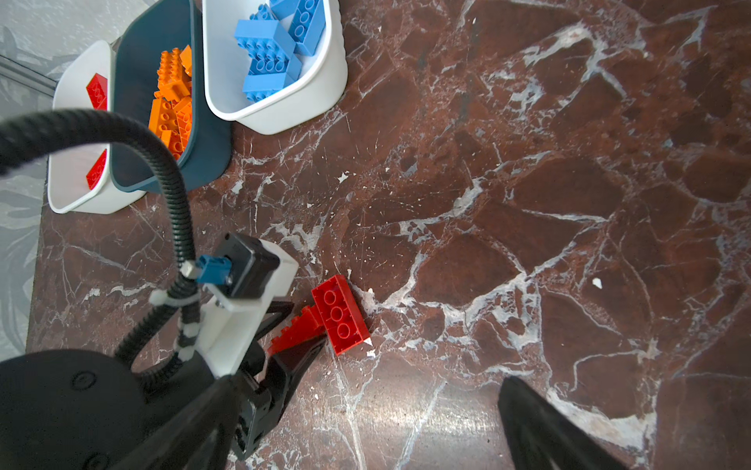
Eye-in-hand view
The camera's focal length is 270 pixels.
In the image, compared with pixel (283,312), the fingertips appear lower.
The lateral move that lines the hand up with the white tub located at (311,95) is 5 centimetres to the left.
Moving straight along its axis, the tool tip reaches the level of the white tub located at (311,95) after 25 centimetres.
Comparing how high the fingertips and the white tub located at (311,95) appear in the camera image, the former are lower.
